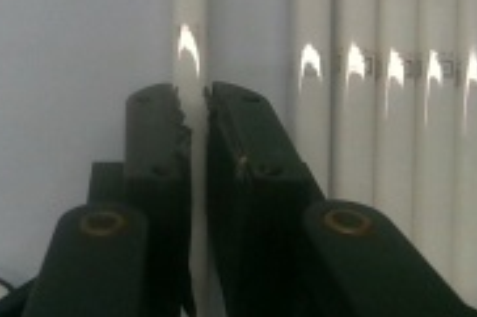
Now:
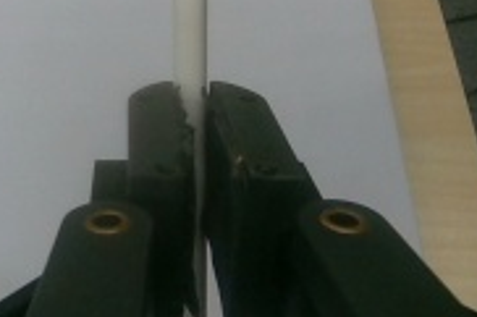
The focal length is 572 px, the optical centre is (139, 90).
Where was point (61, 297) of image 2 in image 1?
on the gripper
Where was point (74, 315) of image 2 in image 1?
on the gripper
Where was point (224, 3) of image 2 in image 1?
out of view
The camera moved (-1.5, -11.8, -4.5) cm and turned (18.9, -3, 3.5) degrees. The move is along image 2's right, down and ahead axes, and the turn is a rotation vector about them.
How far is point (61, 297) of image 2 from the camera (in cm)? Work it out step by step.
Same point in image 1: it moves with the camera, so can't triangulate
Depth ~ 5.7 cm
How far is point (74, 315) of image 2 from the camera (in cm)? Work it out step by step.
Same point in image 1: it moves with the camera, so can't triangulate
Depth ~ 5.5 cm
